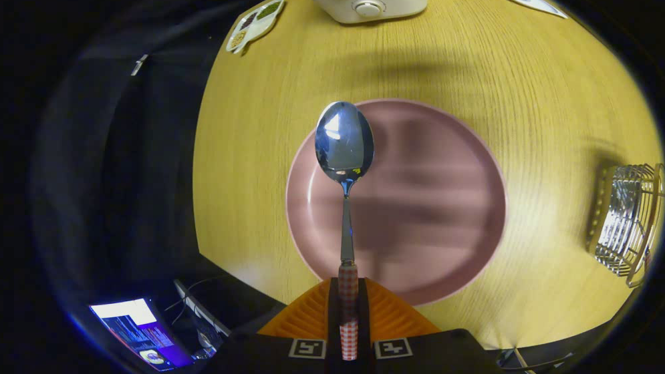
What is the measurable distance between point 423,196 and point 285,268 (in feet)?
0.707

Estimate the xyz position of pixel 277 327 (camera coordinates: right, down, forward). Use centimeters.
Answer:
(-2.6, 7.0, 7.5)

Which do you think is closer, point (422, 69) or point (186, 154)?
point (422, 69)

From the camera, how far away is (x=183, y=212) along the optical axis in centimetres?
81.4

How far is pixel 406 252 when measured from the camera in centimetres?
18.9

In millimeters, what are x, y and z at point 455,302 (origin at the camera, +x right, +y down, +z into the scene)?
(119, 130, 162)

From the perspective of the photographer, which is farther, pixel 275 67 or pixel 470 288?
pixel 275 67

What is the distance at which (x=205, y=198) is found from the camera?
400 millimetres

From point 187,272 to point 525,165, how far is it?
131.6 cm

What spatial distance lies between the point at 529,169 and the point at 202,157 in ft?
1.704

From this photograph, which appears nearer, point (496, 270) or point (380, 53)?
point (496, 270)

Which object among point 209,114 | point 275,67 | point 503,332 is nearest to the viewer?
point 503,332

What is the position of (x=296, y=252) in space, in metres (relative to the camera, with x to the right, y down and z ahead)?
(-0.048, 0.096, 0.268)

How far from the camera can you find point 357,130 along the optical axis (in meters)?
0.122

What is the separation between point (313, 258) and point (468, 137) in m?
0.203

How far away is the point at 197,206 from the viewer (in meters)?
0.428

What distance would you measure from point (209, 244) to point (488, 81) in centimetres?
55.3

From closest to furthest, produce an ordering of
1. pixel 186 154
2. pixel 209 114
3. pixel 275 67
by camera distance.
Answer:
1. pixel 275 67
2. pixel 209 114
3. pixel 186 154

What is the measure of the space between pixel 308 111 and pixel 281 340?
253mm

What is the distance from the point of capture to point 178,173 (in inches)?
29.34

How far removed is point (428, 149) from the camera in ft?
0.566

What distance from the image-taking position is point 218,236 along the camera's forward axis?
1.246 feet

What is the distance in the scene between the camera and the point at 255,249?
1.034 feet
